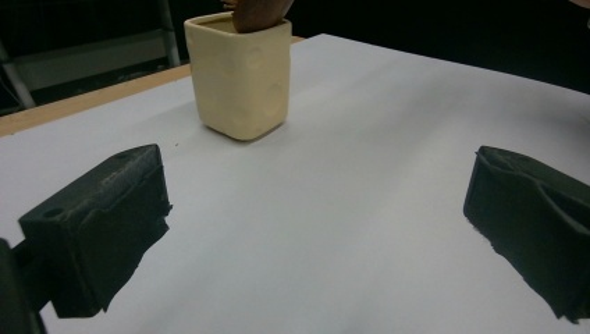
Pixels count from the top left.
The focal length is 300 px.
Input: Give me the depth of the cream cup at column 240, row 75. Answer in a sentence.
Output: The camera's distance to the cream cup at column 240, row 75 comes out to 10.6 in.
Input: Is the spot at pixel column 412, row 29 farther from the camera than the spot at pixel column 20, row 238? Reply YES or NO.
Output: YES.
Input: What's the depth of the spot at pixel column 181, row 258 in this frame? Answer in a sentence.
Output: The camera's distance to the spot at pixel column 181, row 258 comes out to 8.0 in.
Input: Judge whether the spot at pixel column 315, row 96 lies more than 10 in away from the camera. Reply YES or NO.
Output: YES.
